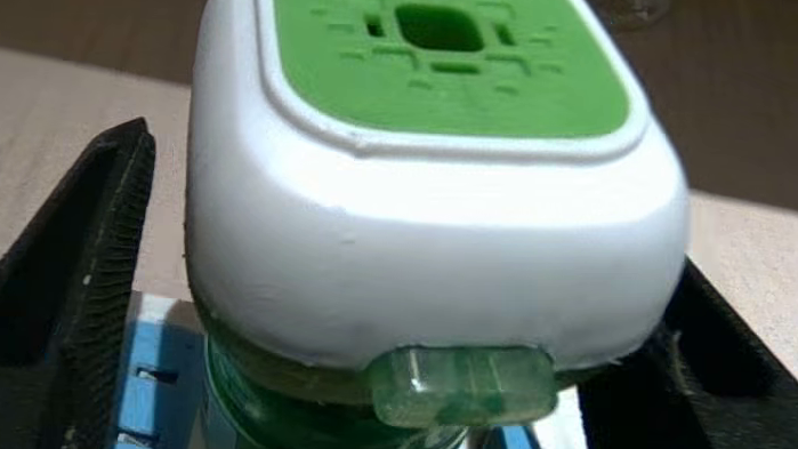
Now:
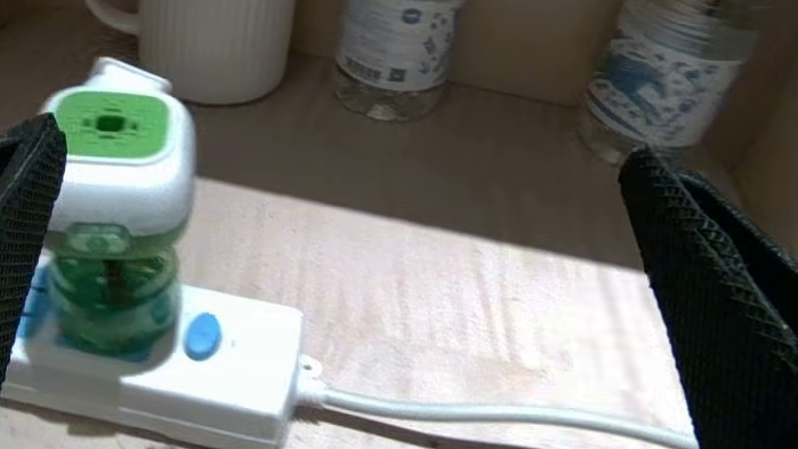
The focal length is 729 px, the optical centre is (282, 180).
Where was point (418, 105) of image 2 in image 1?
[651, 7]
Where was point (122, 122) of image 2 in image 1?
[469, 26]
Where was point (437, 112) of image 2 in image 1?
[667, 17]
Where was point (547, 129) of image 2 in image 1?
out of view
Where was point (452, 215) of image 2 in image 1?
[758, 179]
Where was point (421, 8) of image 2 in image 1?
out of view
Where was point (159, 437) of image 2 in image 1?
out of view
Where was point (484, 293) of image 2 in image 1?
out of view
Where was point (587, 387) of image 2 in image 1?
out of view
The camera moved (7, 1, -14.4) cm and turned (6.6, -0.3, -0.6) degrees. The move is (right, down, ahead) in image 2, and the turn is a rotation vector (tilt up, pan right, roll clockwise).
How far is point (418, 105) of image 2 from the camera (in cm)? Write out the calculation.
Match in image 1: (651, 7)
Lens distortion: small
Without the rotation = (651, 7) rotated by (-6.6, 0.3, 0.6) degrees = (650, 97)
Disparity in x = 650 − 418 = 232 px
Pixels from centre = 650 − 282 = 368 px
Depth = (focal length × move right − pixels from centre × move ahead) / disparity = (729 × 7 − 368 × (-14.4)) / 232 = (5103 − (-5299.2)) / 232 = 10402.2 / 232 = 44.8 cm
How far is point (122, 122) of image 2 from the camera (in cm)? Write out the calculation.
Match in image 1: (469, 26)
Lens distortion: small
Without the rotation = (469, 26) rotated by (-6.6, 0.3, 0.6) degrees = (471, 114)
Disparity in x = 471 − 122 = 349 px
Pixels from centre = 471 − 282 = 189 px
Depth = (focal length × move right − pixels from centre × move ahead) / disparity = (729 × 7 − 189 × (-14.4)) / 349 = (5103 − (-2721.6)) / 349 = 7824.6 / 349 = 22.4 cm
